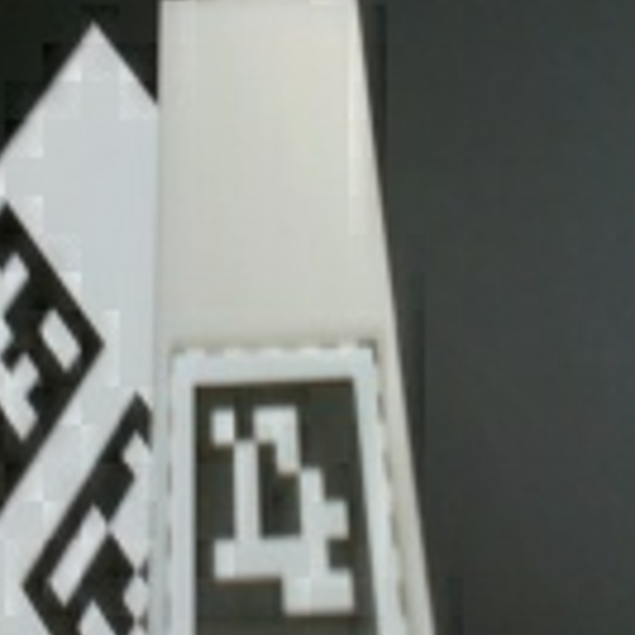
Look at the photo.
The distance from the camera to the point at (7, 69) comes out to 265 mm.
For the point at (379, 69) versus the point at (50, 460), the deeper object is the point at (379, 69).
The point at (121, 35) has a depth from the camera of 273 mm.
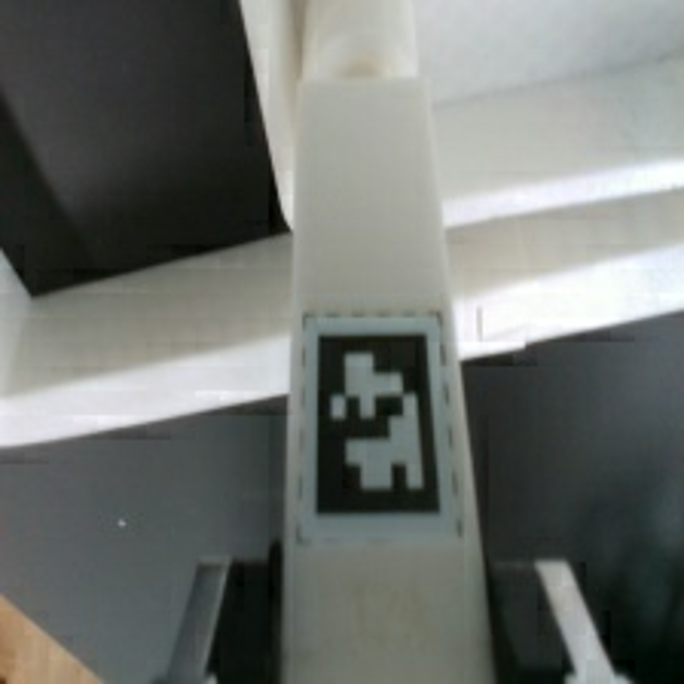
The distance from the camera to the point at (471, 361) comes out to 230 mm.
For the point at (38, 218) versus the point at (444, 141), the deeper object is the point at (38, 218).
The point at (499, 419) has a depth from the camera of 252 mm.
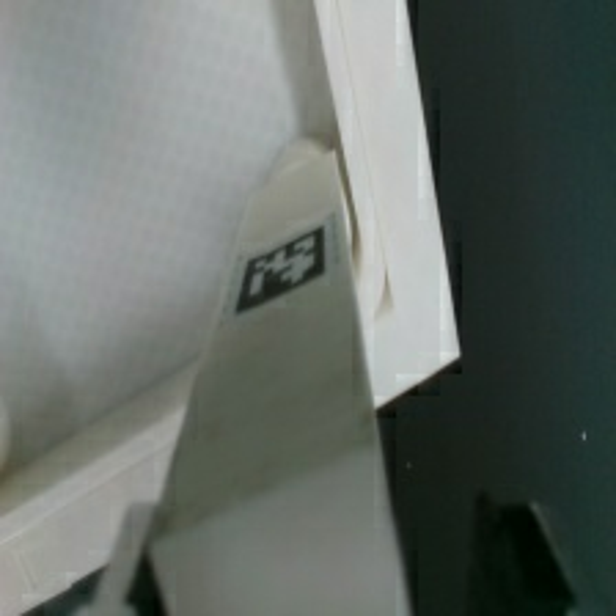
The distance from the camera to the point at (155, 257) comes out to 188 mm.
For the point at (587, 188) versus the point at (537, 477), the deeper object is the point at (537, 477).
The point at (543, 191) has a depth from the camera of 186 mm.
